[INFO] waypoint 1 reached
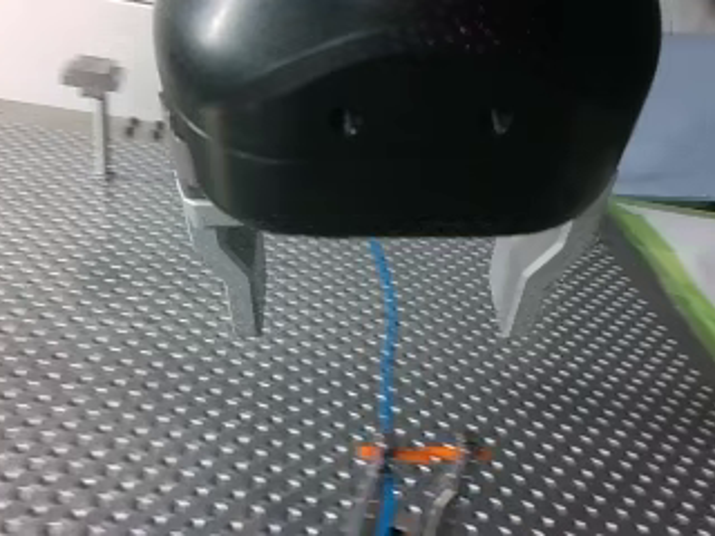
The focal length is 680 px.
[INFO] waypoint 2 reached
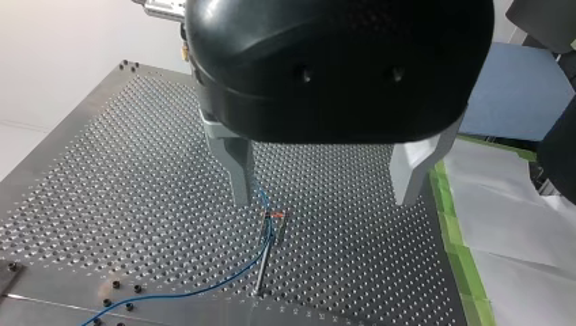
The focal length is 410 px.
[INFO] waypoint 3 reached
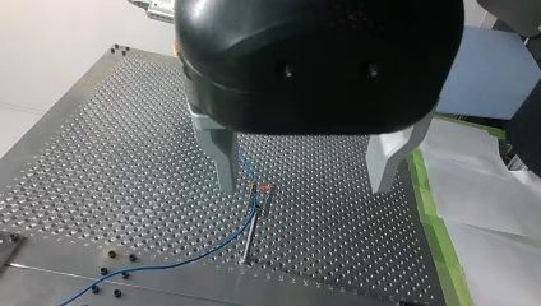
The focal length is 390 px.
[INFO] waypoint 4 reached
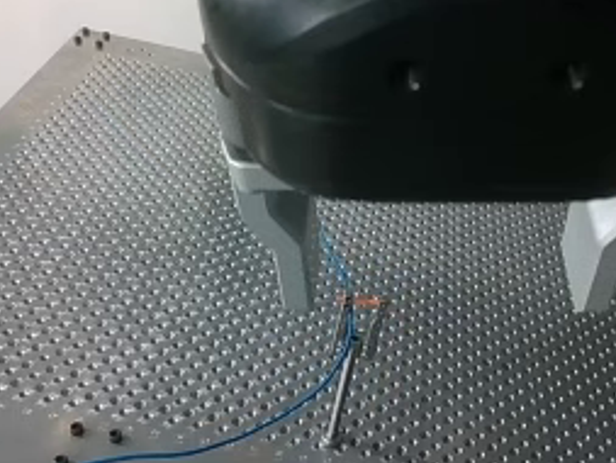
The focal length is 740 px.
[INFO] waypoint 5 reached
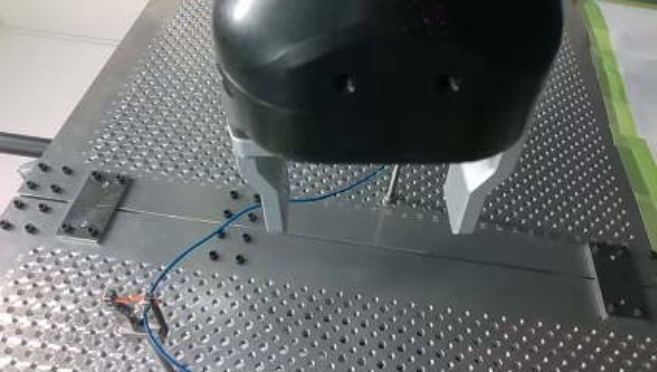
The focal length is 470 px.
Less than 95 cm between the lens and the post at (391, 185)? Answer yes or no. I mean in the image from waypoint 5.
yes
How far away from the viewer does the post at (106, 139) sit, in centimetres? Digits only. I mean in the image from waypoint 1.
65.0
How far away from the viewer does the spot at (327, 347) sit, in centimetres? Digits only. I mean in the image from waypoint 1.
49.7
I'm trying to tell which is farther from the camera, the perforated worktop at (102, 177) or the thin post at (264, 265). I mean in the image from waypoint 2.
perforated worktop
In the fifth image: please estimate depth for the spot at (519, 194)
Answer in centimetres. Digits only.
63.2
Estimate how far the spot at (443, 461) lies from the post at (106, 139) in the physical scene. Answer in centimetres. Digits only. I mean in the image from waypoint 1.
44.8
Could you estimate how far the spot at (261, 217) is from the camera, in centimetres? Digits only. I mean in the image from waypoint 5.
57.4
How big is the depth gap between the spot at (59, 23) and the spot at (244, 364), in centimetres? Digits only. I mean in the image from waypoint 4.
96.7
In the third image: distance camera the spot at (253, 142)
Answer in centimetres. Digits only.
86.3
